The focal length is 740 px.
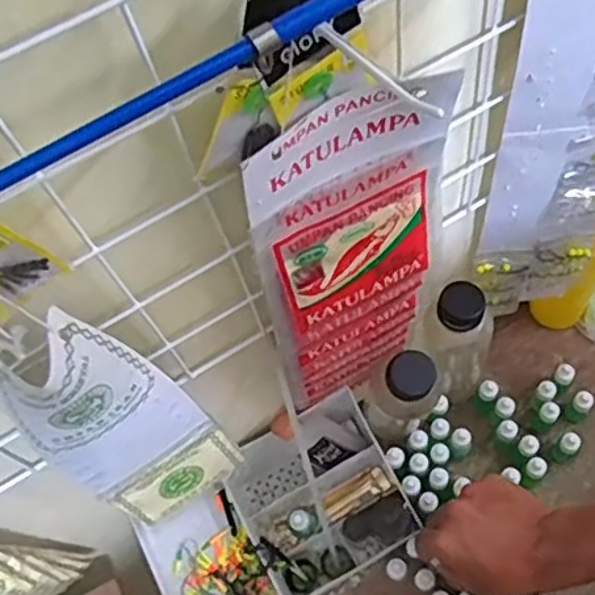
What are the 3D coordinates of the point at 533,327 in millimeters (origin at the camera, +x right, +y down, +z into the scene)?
(259, 33, 791)

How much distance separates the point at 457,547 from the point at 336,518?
188mm

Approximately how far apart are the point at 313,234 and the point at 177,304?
0.098 metres

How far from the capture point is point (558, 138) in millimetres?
473

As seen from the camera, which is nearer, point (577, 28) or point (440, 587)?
point (577, 28)

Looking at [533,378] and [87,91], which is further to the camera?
[533,378]

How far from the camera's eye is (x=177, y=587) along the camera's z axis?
2.103 ft

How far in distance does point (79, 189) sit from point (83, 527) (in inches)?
17.15

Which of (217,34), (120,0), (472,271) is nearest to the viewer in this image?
(120,0)

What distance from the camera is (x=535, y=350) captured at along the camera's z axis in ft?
2.595

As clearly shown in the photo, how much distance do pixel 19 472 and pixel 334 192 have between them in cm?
28.6

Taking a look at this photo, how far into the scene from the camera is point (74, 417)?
0.400 meters

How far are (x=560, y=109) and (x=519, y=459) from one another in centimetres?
39.1

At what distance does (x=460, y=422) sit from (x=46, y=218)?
500 millimetres

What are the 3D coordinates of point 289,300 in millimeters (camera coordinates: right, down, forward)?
(-4, 2, 454)

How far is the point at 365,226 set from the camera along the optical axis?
1.420 ft

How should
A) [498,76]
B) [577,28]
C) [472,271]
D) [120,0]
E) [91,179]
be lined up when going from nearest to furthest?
[120,0], [91,179], [577,28], [498,76], [472,271]

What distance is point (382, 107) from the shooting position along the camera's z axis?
0.362 m

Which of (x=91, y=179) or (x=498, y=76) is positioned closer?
(x=91, y=179)

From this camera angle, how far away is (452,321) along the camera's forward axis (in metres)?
0.614

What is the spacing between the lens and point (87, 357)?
388 mm

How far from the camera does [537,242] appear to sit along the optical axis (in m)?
0.599

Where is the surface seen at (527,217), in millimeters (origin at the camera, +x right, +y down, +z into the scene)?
(177, -62, 557)
